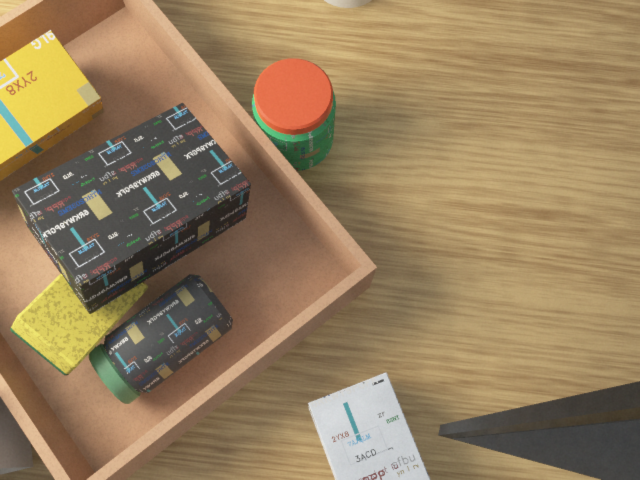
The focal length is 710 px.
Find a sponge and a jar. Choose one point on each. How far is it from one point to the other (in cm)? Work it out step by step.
Sponge: at (68, 324), depth ≈ 56.9 cm
Jar: at (296, 110), depth ≈ 61.3 cm
Gap in the image plane ≈ 25.5 cm
Depth gap = 61.3 − 56.9 = 4.4 cm
Straight-line distance = √(gap in the image plane² + depth gap²) = √(25.5² + 4.4²) = 25.9 cm
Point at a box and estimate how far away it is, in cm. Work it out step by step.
Position in the image: (134, 205)
Opposite edges: (101, 144), (174, 262)
Size in pixels = √((174 − 101)² + (262 − 144)²) = 139 px
True size ≈ 11.3 cm
Depth = focal length × true size ÷ size in pixels = 710 × 11.3 ÷ 139 = 57.7 cm
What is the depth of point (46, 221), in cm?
54.1
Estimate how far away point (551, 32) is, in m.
0.75
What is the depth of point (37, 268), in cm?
66.3
